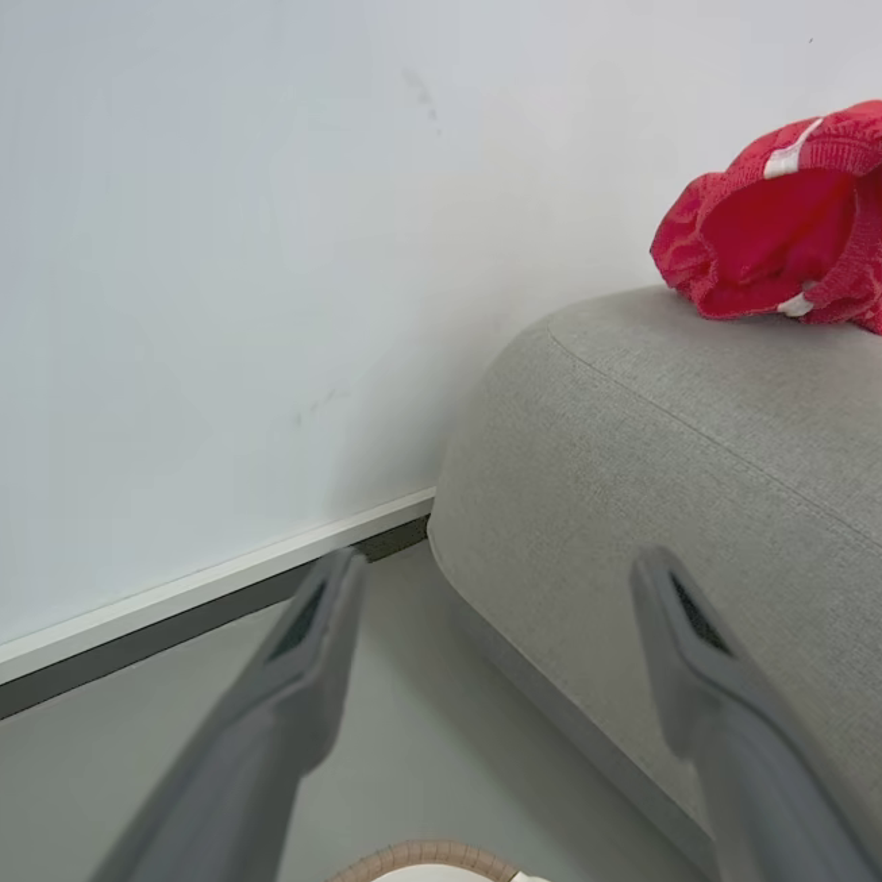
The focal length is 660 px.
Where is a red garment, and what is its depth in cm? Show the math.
Pixel: (789, 231)
Endpoints: (782, 313), (801, 122)
Size in pixels = √((801 − 782)² + (313 − 122)²) = 192 px
Physical size ≈ 12.5 cm
Distance from the camera = focal length × physical size / size in pixels = 660 × 12.5 / 192 = 43.0 cm
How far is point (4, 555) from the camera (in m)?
0.428
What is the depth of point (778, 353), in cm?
46.0
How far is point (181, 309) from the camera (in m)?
0.419
